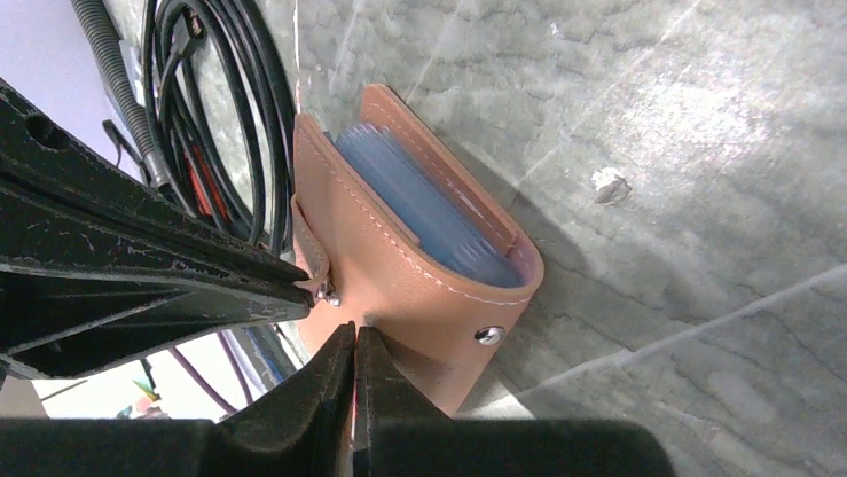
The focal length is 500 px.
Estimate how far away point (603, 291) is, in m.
0.10
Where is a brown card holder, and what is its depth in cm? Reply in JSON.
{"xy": [439, 314], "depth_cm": 11.1}
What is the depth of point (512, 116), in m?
0.10
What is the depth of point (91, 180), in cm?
11.8
